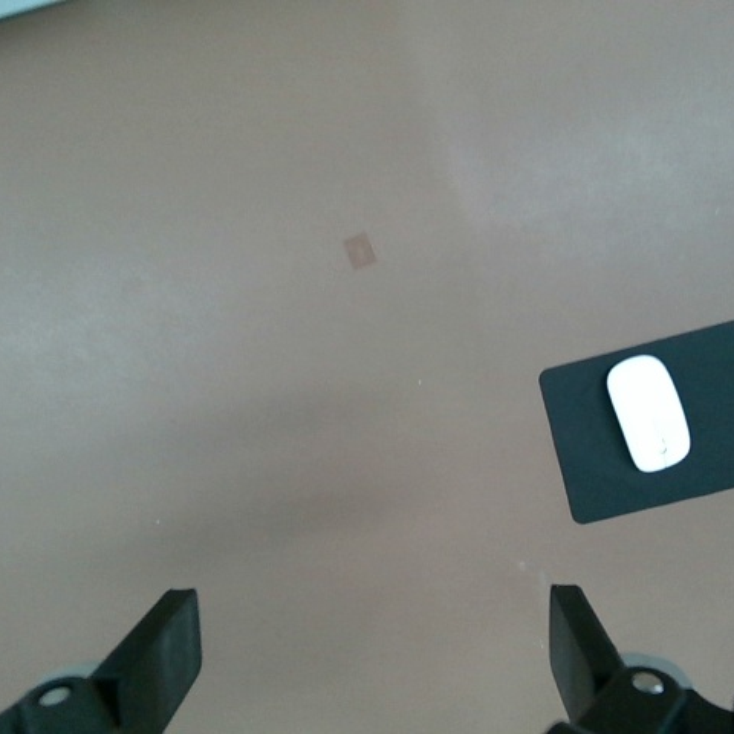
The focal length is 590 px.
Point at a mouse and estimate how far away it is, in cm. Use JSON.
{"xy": [643, 390], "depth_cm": 55.2}
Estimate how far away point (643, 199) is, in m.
0.542
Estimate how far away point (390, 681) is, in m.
0.626
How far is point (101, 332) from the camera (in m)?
0.581
